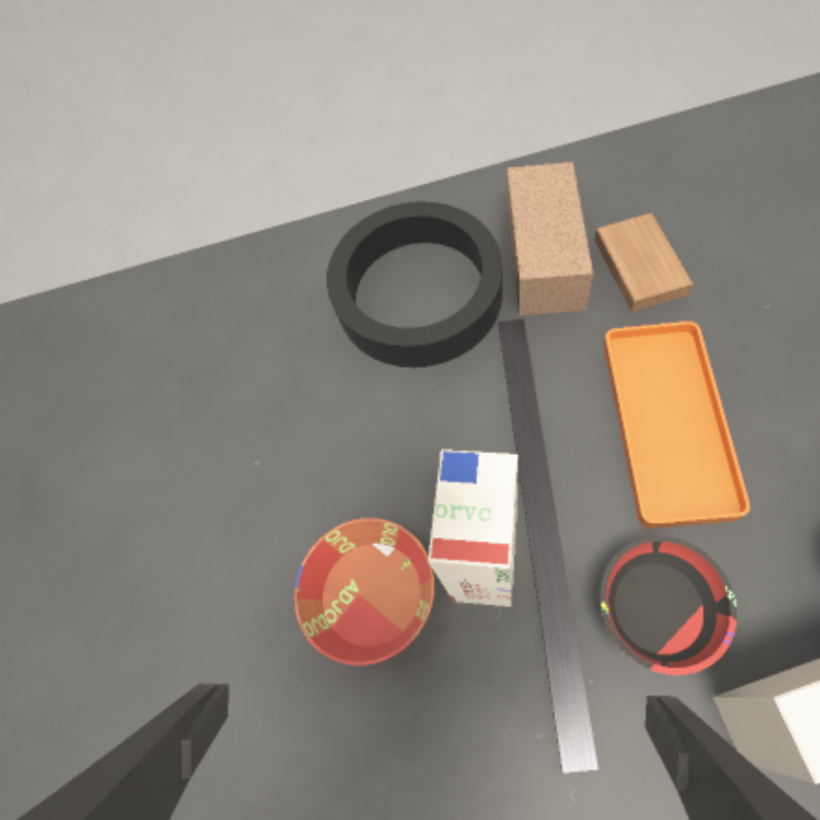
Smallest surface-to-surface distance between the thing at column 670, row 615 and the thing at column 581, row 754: 1.4 cm
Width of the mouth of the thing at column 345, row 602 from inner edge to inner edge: 6.0 cm
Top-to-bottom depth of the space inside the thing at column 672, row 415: 0.8 cm
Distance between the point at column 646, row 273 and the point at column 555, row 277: 5.9 cm
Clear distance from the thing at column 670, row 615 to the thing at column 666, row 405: 1.1 cm
